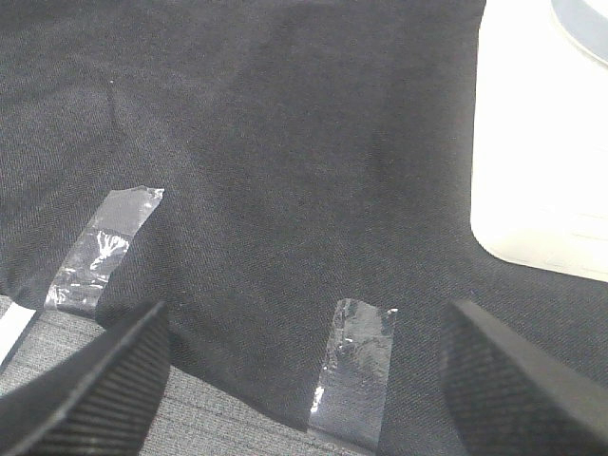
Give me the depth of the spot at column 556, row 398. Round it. 7 cm.
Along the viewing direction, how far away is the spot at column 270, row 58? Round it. 50 cm.
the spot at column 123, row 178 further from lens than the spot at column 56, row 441 Yes.
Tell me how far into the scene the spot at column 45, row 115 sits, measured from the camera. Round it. 45 cm.
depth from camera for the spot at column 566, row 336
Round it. 33 cm.
